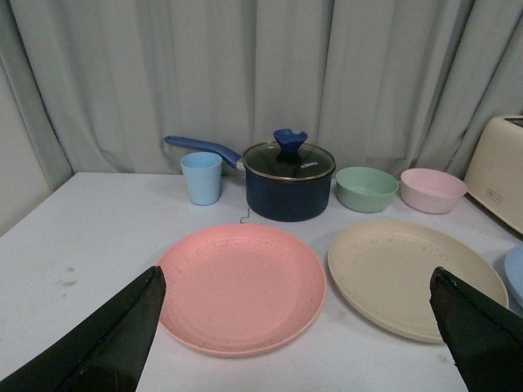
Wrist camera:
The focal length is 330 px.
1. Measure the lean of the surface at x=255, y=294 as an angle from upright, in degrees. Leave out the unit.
90
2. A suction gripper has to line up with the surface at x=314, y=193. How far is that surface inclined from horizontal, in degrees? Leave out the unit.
84
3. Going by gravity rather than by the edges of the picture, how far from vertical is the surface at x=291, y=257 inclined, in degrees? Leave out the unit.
61
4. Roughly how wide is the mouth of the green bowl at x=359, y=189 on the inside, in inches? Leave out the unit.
4.4
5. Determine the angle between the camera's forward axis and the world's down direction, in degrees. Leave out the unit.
60
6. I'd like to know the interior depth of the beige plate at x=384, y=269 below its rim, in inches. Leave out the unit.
0.9
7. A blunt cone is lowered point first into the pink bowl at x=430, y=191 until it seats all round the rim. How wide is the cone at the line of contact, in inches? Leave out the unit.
4.5
